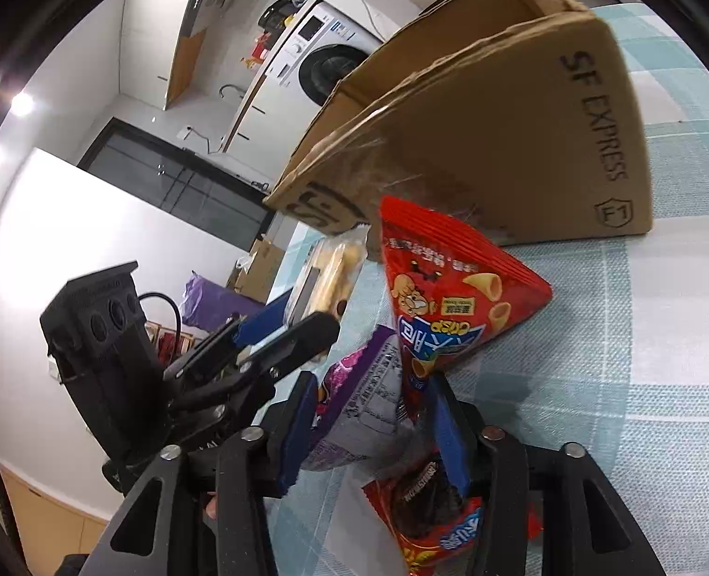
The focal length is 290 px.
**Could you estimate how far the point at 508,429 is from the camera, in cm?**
Around 10.2 centimeters

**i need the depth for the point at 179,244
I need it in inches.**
Around 62.4 inches

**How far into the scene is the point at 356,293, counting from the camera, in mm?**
Around 253 millimeters

